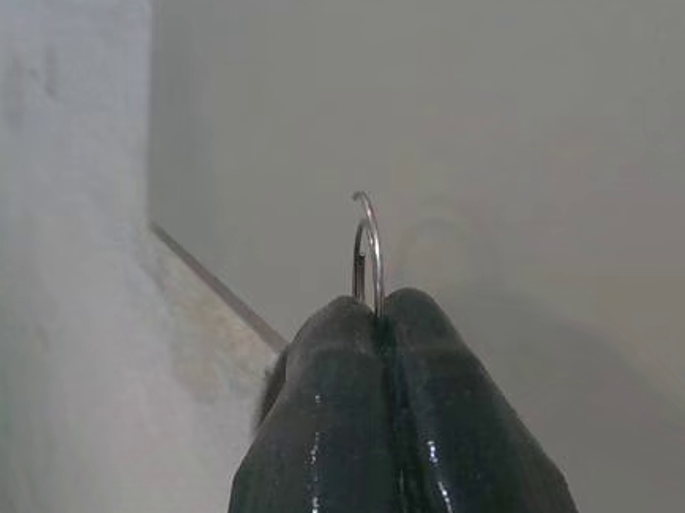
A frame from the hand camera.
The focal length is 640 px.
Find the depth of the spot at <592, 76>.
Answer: 0.101 metres
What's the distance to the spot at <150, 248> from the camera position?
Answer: 0.277 metres
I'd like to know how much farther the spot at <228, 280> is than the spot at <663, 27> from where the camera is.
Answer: 0.127 metres
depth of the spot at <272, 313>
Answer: 0.197 metres
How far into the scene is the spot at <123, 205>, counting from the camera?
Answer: 0.299 metres
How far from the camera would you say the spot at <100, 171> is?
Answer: 0.321 metres
